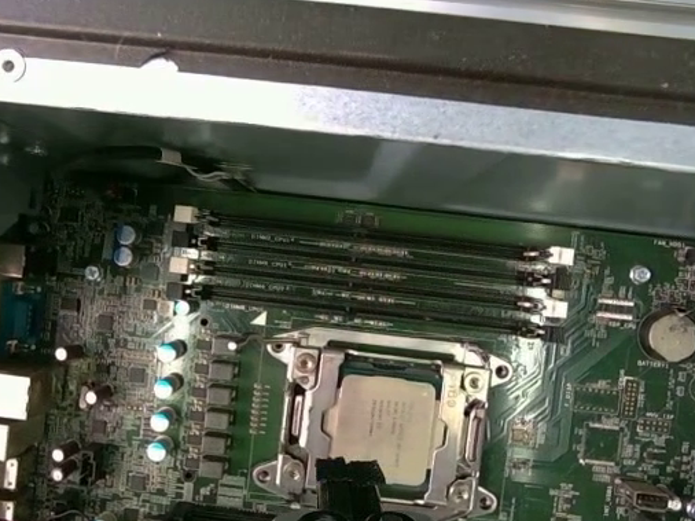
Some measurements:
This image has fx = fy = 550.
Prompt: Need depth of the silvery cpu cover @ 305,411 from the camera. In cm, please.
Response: 22.0 cm.

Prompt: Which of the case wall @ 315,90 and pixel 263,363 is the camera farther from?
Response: Pixel 263,363.

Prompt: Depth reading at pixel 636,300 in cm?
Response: 23.2 cm.

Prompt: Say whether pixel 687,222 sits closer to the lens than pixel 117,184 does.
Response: Yes.

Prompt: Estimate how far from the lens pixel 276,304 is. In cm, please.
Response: 22.7 cm.

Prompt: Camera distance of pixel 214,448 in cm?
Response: 21.9 cm.

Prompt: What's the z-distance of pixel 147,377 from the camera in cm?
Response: 22.6 cm.

